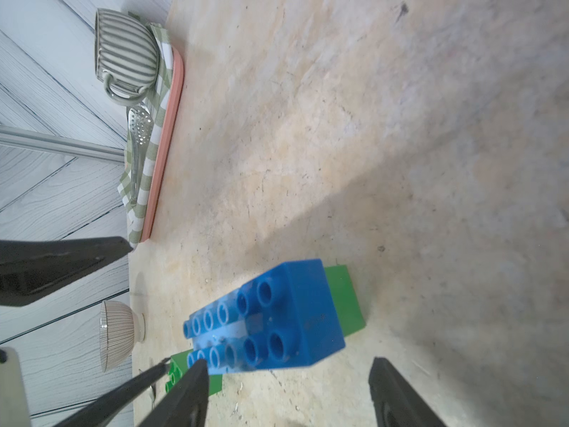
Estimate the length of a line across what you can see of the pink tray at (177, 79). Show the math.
Physical size ≈ 28.3 cm
Edge pixels: (149, 237), (179, 54)
Apparent size = √((179 - 149)² + (237 - 54)²) = 185 px
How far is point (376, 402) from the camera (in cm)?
8.7
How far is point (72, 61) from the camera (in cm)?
47.2
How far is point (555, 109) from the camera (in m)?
0.075
